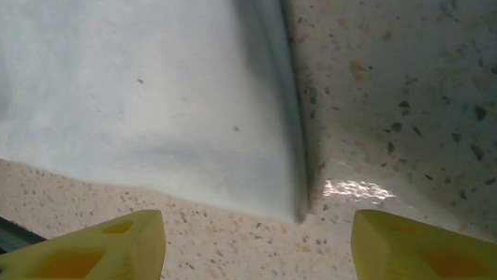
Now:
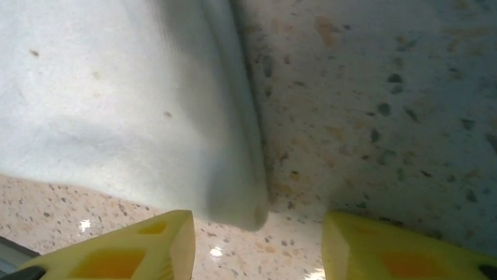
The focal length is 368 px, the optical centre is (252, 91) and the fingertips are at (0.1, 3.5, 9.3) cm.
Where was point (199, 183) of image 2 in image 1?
[255, 186]
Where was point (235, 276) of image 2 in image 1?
[275, 277]
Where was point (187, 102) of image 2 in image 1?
[253, 119]
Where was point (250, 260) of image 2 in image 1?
[289, 260]
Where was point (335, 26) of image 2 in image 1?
[362, 67]
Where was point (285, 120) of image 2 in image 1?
[323, 136]
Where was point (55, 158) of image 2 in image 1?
[140, 165]
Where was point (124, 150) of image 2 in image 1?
[197, 158]
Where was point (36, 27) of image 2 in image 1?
[146, 62]
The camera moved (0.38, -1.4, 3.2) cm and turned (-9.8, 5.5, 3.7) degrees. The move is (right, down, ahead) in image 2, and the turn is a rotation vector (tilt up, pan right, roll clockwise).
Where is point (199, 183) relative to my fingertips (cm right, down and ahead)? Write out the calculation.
Same point in image 1: (255, 186)
Lens distortion: small
With the camera's turn undone = (255, 186) rotated by (9.8, -5.5, -3.7) degrees = (224, 122)
Shift in y = 122 - 183 = -61 px
Pixels from centre = 122 - 91 = 31 px
Depth = (focal length * move down - pixels from centre * move ahead) / shift = (368 * (-1.4) - 31 * 3.2) / (-61) = (-515.2 - 99.2) / (-61) = -614.4 / (-61) = 10.1 cm
Right of the camera = (x - centre x) * depth / focal length = (199 - 252) * 10.1 / 368 = -1.5 cm
Down from the camera = (y - centre y) * depth / focal length = (183 - 91) * 10.1 / 368 = 2.5 cm
Offset = (right, down, depth) - fingertips = (-1.5, 2.5, 10.1) - (0.1, 3.5, 9.3) = (-1.6, -1.0, 0.8) cm
Between the fingers? maybe
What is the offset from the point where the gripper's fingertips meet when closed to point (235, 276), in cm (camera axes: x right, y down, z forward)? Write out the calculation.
Same point in image 1: (275, 277)
Lens distortion: small
With the camera's turn undone = (275, 277) rotated by (9.8, -5.5, -3.7) degrees = (248, 203)
Shift in y = 203 - 276 = -73 px
Pixels from centre = 203 - 91 = 112 px
Depth = (focal length * move down - pixels from centre * move ahead) / shift = (368 * (-1.4) - 112 * 3.2) / (-73) = (-515.2 - 358.4) / (-73) = -873.6 / (-73) = 12.0 cm
Right of the camera = (x - centre x) * depth / focal length = (235 - 252) * 12.0 / 368 = -0.6 cm
Down from the camera = (y - centre y) * depth / focal length = (276 - 91) * 12.0 / 368 = 6.0 cm
Offset = (right, down, depth) - fingertips = (-0.6, 6.0, 12.0) - (0.1, 3.5, 9.3) = (-0.7, 2.5, 2.7) cm
Between the fingers? no
